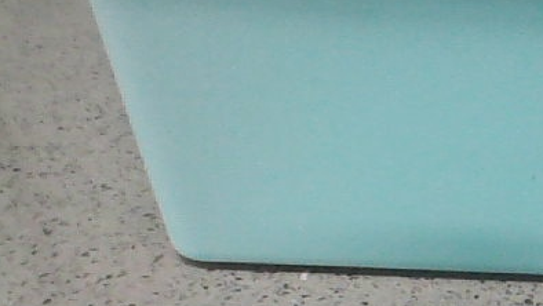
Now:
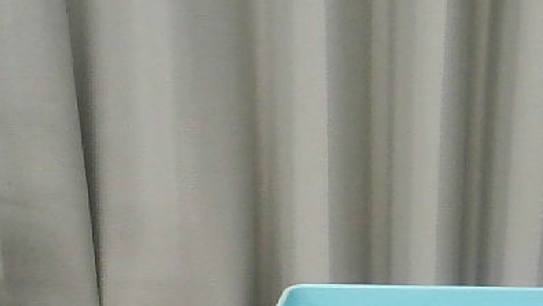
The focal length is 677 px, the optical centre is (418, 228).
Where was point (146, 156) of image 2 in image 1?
out of view
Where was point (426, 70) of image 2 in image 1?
out of view
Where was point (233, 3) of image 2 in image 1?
out of view
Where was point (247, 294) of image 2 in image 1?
out of view
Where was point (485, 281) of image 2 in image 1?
out of view
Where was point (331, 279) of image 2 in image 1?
out of view
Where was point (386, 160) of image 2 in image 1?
out of view
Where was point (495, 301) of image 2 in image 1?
out of view
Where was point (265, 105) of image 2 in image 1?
out of view
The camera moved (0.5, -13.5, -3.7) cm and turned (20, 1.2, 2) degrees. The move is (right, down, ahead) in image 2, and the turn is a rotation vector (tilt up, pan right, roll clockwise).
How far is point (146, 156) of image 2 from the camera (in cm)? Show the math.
Same point in image 1: out of view, so can't triangulate
Depth ≈ 65.3 cm
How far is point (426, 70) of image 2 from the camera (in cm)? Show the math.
Same point in image 1: out of view, so can't triangulate
Depth ≈ 63.5 cm
